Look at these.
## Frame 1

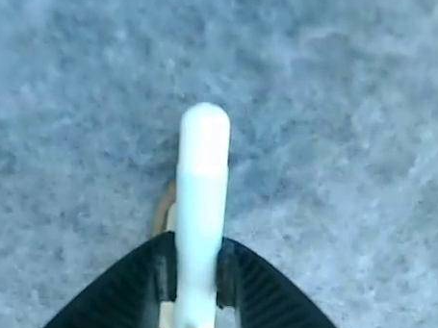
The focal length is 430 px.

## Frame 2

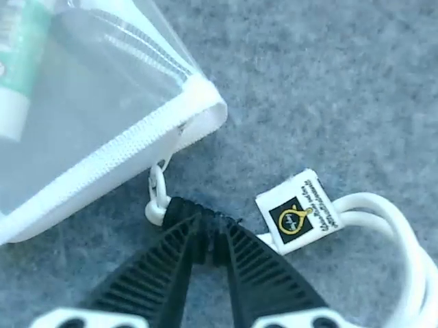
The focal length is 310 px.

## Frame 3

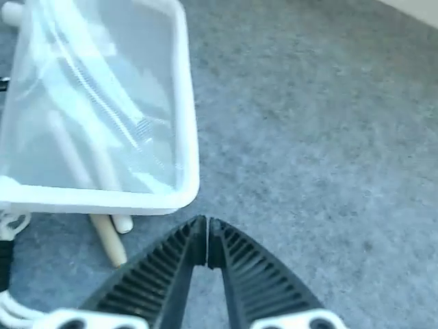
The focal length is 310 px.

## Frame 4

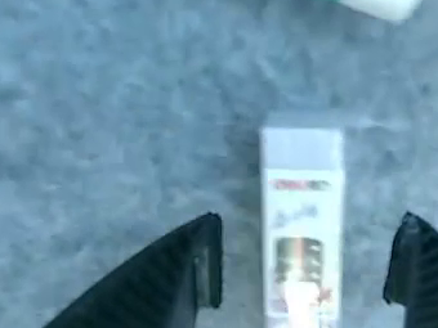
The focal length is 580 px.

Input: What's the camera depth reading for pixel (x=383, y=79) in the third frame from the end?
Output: approximately 14.1cm
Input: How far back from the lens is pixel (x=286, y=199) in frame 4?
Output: approximately 11.6cm
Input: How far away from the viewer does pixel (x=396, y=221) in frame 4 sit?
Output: approximately 13.5cm
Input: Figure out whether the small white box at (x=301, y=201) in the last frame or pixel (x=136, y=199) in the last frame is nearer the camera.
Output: the small white box at (x=301, y=201) in the last frame
